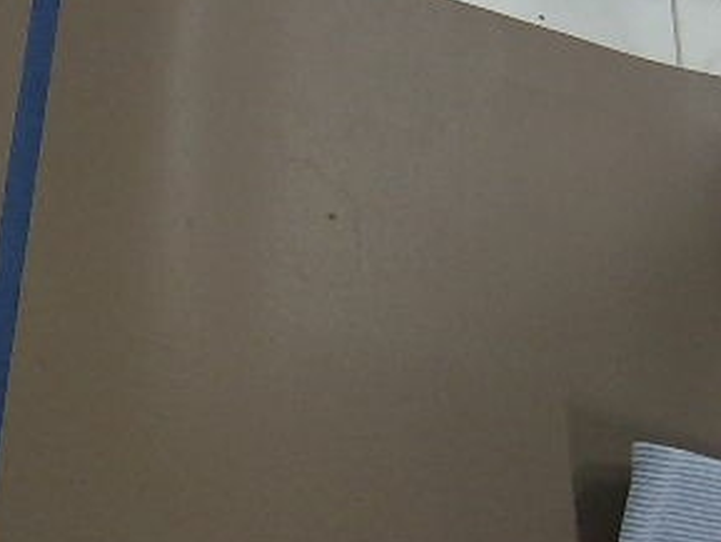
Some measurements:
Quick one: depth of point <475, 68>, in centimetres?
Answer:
The depth is 50.4 cm.
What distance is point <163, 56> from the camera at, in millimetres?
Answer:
Its depth is about 428 mm.
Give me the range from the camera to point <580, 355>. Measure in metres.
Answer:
Close to 0.483 m.
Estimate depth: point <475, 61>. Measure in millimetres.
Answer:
Roughly 505 mm from the viewpoint.
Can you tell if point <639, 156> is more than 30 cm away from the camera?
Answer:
yep
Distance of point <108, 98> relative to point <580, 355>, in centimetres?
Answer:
Estimated: 21.4 cm.
